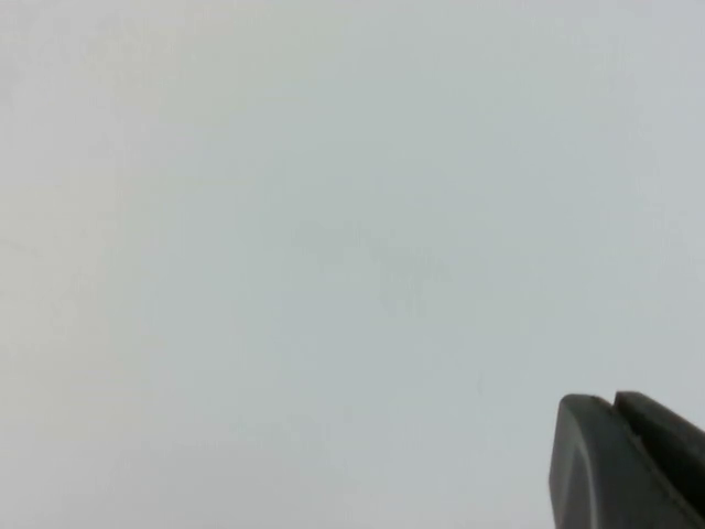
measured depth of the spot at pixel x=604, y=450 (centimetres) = 9.0
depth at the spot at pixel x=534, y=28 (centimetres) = 35.4
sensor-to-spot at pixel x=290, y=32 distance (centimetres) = 35.1
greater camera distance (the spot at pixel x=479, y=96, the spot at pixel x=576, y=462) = spot at pixel x=479, y=96
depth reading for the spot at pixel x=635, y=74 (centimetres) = 35.8
